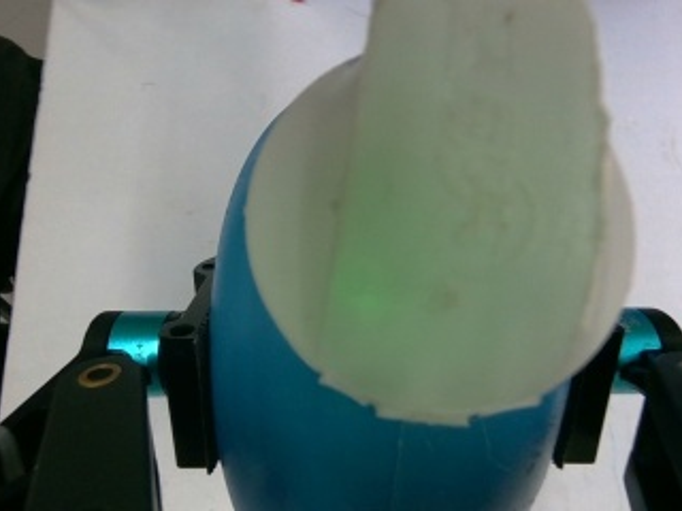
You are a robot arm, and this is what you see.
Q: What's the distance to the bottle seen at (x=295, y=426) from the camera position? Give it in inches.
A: 2.7 inches.
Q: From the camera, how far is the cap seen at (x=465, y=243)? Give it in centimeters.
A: 6.5 centimeters.
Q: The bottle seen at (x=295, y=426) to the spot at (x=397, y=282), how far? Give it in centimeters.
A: 2.6 centimeters.
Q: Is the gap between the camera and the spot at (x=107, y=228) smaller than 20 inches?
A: Yes.
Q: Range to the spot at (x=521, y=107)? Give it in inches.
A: 2.6 inches.
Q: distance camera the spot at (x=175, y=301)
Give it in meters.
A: 0.236 meters.
